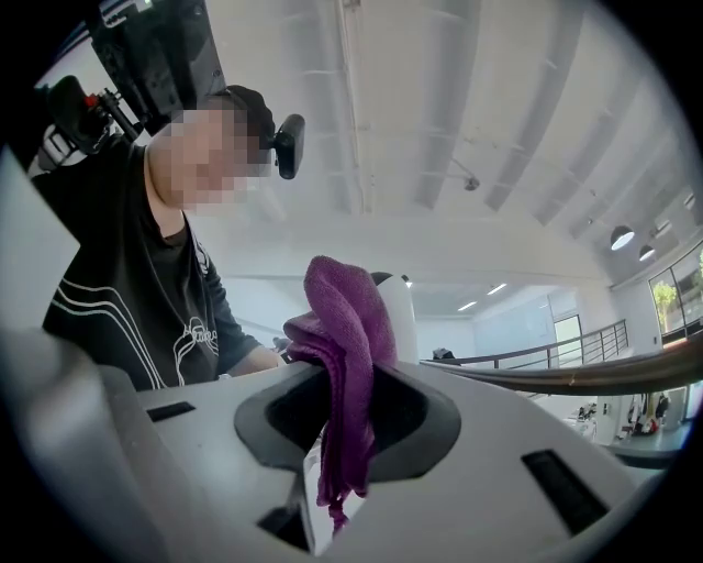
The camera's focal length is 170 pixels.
From where the picture was taken, the cloth at pixel x=345, y=329 is about 0.09 meters away.
The depth at the point at x=386, y=203 is 3.04 meters.
The picture puts the point at x=432, y=165 at a depth of 2.28 meters.
